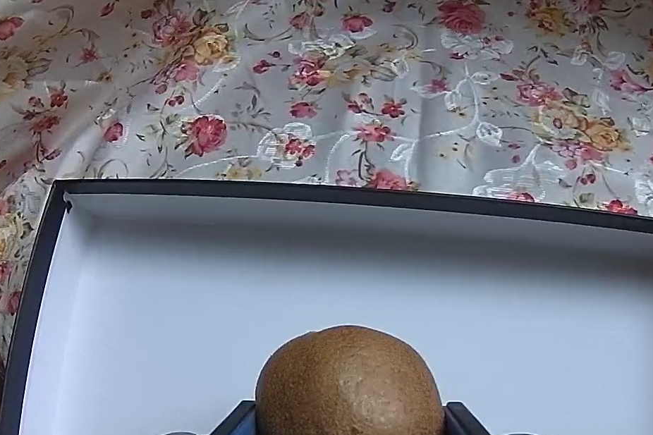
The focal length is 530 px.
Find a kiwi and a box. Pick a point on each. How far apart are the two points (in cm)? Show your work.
Kiwi: pixel (348, 402), depth ~ 12.2 cm
Box: pixel (591, 331), depth ~ 22.3 cm
Gap across the image ~ 10.9 cm
Depth gap = 22.3 - 12.2 = 10.1 cm
Total distance = sqrt(gap across the image**2 + depth gap**2) = sqrt(10.9**2 + 10.1**2) = 14.9 cm
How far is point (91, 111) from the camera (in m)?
0.280
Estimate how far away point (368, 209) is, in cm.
21.6
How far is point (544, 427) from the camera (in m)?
0.211
